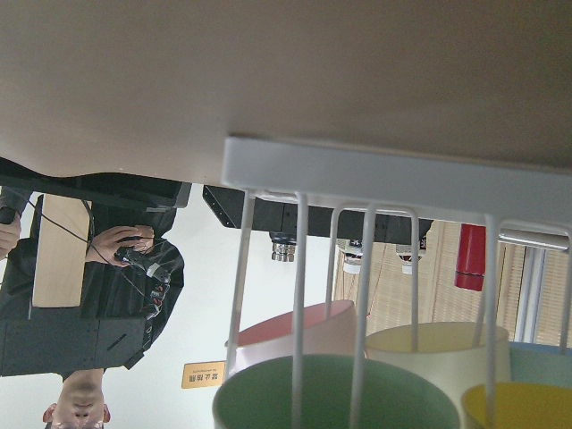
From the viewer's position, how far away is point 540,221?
0.117 meters

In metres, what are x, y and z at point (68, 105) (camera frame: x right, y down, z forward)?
(-0.058, -0.030, 0.110)

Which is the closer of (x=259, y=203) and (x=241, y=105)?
(x=241, y=105)

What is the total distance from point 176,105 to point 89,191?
39.1cm

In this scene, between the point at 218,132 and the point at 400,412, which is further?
the point at 400,412

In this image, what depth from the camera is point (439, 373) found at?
19.3cm

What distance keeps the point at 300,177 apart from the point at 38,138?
0.465ft

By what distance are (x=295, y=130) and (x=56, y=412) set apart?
1.548 m

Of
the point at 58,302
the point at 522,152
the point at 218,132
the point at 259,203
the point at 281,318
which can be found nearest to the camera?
the point at 522,152

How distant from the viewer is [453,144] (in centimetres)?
10.2

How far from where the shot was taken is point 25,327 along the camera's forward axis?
2.932ft

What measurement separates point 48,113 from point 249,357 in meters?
0.136

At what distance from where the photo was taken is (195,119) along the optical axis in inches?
4.26

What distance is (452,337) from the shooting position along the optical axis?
230 mm

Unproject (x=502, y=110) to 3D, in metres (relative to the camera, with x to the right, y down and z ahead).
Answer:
(0.037, -0.018, 0.070)

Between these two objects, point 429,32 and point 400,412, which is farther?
point 400,412

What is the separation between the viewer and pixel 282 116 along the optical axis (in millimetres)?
94

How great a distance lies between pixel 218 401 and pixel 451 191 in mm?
105

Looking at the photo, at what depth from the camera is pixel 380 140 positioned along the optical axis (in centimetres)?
10.7

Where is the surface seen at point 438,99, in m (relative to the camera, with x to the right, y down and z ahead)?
(0.025, -0.020, 0.069)

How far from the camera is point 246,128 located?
112 mm

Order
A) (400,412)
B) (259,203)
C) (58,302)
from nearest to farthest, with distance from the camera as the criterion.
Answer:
(400,412), (259,203), (58,302)

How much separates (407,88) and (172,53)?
0.037 meters
